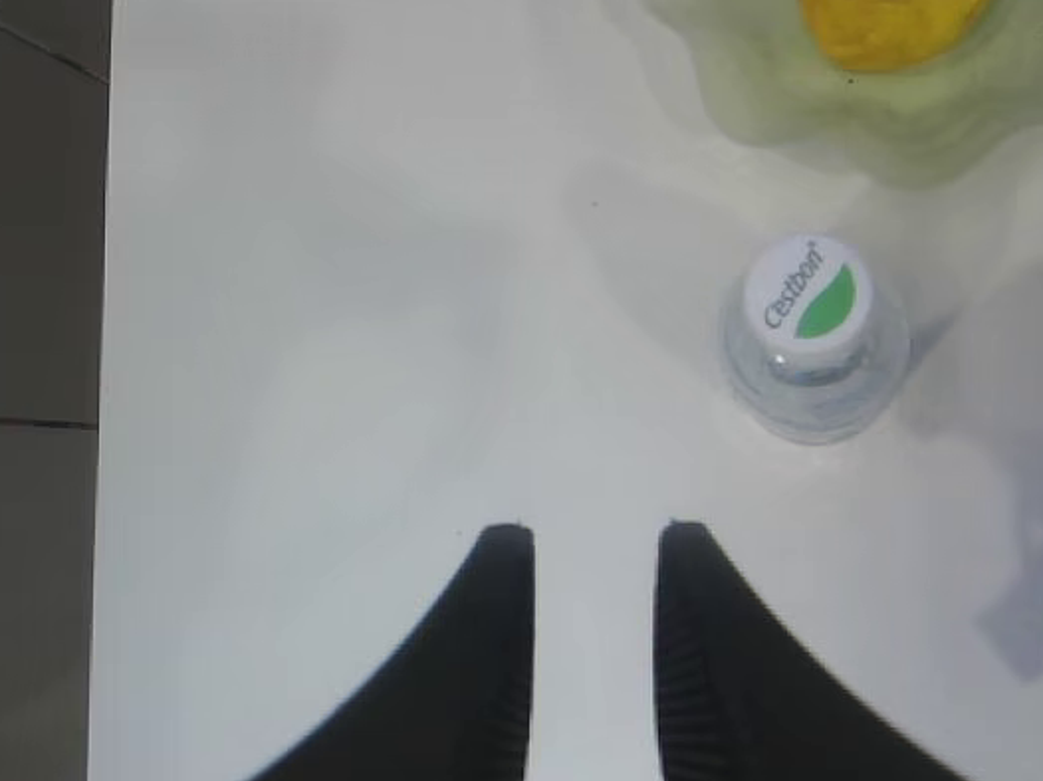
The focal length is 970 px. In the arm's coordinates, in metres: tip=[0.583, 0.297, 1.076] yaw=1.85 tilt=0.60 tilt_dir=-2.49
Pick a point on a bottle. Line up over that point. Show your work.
Bottle: at (817, 339)
Going straight down, the gripper lands at: (757, 545)
Error right in the picture ≈ 0.028 m
Error up in the picture ≈ 0.053 m
Picture right, in the arm's axes = (cos(yaw), sin(yaw)) = (cos(1.85), sin(1.85)) = (-0.276, 0.961)
Picture up, in the arm's axes = (-sin(yaw), cos(yaw)) = (-0.961, -0.276)
Move = error right × picture right + error up × picture up = 0.028 × (-0.276, 0.961) + 0.053 × (-0.961, -0.276) = (-0.059, 0.012) m
Target = tip + move = (0.583, 0.297) + (-0.059, 0.012) = (0.524, 0.309) m
Distance to move = √((-0.059)² + 0.012²) = 0.060 m
Lined up to begin with (within 0.02 m)? 0.060 ≥ 0.02, so no
